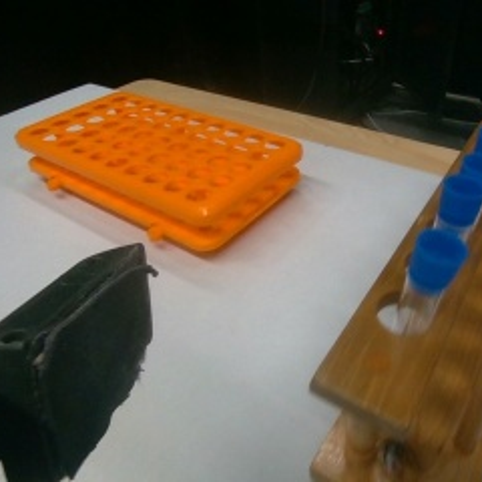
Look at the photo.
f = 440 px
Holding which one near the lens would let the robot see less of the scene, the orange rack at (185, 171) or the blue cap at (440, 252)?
The orange rack.
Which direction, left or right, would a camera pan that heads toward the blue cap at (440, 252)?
Right.
